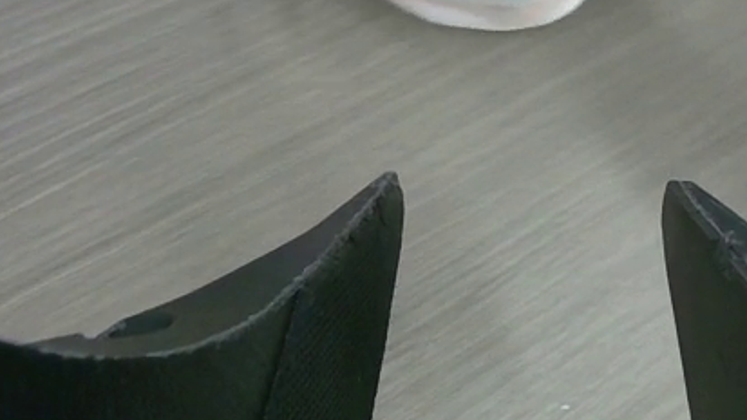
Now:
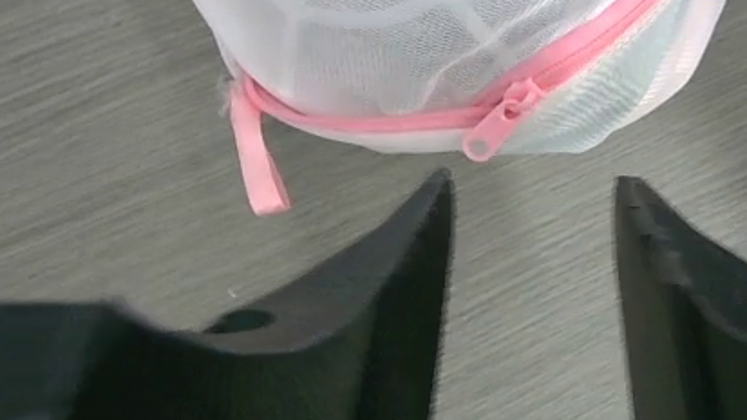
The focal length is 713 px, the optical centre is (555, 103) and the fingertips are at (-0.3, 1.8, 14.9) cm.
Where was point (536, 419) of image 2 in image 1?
[570, 369]
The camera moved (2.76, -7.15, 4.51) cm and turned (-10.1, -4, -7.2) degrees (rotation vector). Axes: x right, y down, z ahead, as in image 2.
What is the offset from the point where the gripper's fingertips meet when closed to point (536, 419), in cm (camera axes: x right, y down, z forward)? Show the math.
Same point in image 1: (570, 369)
Lens distortion: small
Without the rotation = (570, 369) rotated by (10.1, 4, 7.2) degrees = (594, 237)
Shift in y = 237 - 419 = -182 px
Pixels from centre = 237 - 103 = 134 px
Depth = (focal length * move down - pixels from centre * move ahead) / shift = (713 * (-7.15) - 134 * 4.51) / (-182) = (-5097.95 - 604.34) / (-182) = -5702.29 / (-182) = 31.3 cm
Right of the camera = (x - centre x) * depth / focal length = (536 - 555) * 31.3 / 713 = -0.8 cm
Down from the camera = (y - centre y) * depth / focal length = (419 - 103) * 31.3 / 713 = 13.9 cm
From the fingertips = (right, down, depth) - fingertips = (-0.8, 13.9, 31.3) - (-0.3, 1.8, 14.9) = (-0.5, 12.1, 16.4) cm
Would closing now pinch that exact spot? no
